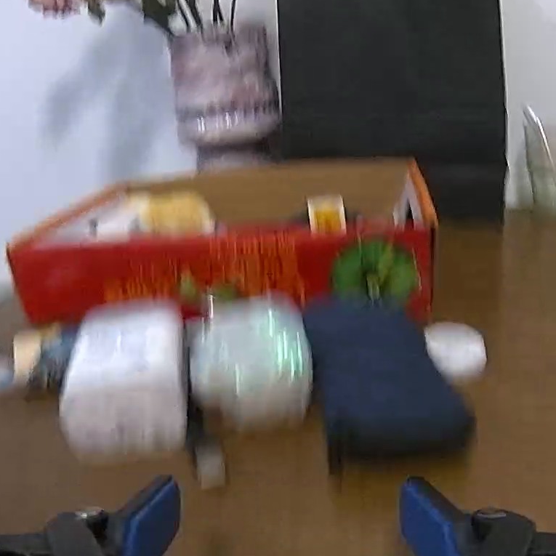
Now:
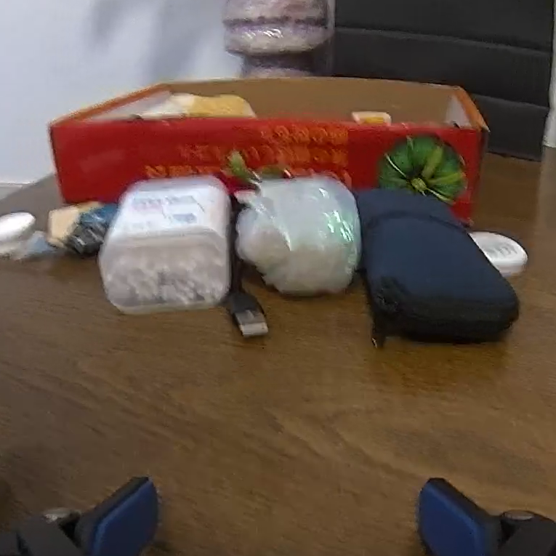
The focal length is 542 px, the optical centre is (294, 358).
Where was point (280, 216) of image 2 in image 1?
[229, 355]
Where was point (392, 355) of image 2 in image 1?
[350, 485]
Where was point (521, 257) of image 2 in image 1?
[479, 354]
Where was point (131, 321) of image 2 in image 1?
[97, 465]
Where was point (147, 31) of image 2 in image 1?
[103, 123]
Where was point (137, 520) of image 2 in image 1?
on the gripper
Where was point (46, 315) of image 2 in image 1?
[16, 459]
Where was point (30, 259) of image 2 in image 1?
out of view
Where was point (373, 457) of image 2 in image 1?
out of view
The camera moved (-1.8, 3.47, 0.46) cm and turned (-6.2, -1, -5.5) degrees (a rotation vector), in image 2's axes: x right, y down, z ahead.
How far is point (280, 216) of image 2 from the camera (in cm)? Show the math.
Match in image 1: (229, 355)
Lens distortion: small
Corrected for the turn = (229, 355) rotated by (6.2, 1, 5.5) degrees = (242, 290)
Disparity in y = 290 - 216 = 74 px
Pixels from centre = 290 - 358 = -68 px
Depth = (focal length × move down - pixels from centre × move ahead) / disparity = (542 × 3.47 - (-68) × 0.46) / 74 = (1880.74 - (-31.28)) / 74 = 1912.02 / 74 = 25.8 cm
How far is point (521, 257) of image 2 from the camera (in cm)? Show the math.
Match in image 1: (479, 354)
Lens distortion: too large to triangulate
Estimated depth ≈ 29.5 cm
